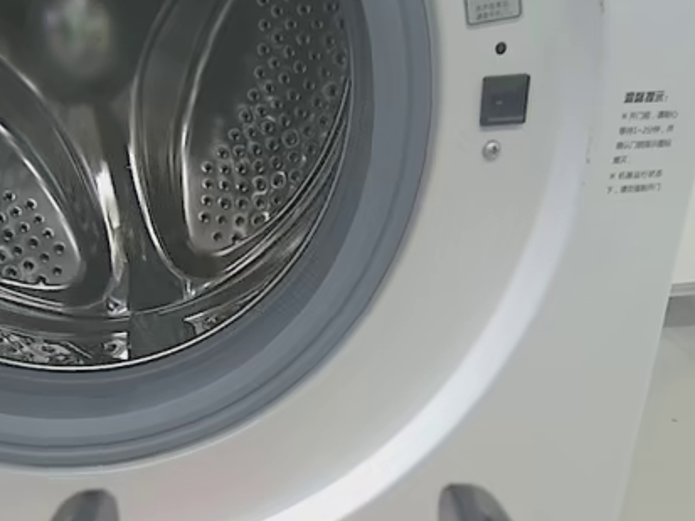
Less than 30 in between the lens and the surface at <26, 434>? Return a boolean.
True
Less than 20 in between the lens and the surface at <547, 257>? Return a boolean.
True
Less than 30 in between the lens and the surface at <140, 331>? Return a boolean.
True
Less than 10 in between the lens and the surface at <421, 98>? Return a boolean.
False
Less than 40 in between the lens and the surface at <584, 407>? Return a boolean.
True
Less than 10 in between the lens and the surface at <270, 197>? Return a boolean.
False
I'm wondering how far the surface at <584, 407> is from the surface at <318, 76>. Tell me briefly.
8.5 in
